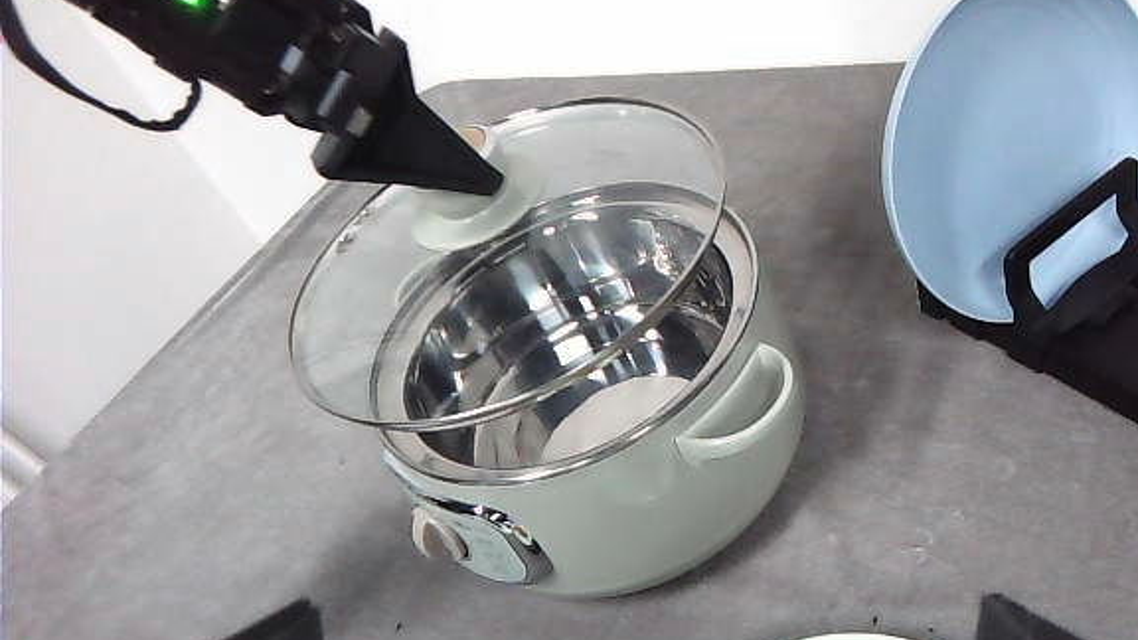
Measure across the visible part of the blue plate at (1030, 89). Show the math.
Physical size ≈ 19.2 cm
Opposite edges: (898, 241), (1137, 20)
Apparent size = sqrt((1137 - 898)^2 + (241 - 20)^2) = 326 px
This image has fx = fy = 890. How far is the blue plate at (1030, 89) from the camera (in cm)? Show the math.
Depth = focal length * physical size / apparent size = 890 * 19.2 / 326 = 52.4 cm
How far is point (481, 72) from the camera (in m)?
1.07
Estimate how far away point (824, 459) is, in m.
0.55
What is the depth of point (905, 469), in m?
0.53
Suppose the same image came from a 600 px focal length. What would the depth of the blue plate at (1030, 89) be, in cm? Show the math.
Depth = focal length * physical size / apparent size = 600 * 19.2 / 326 = 35.3 cm
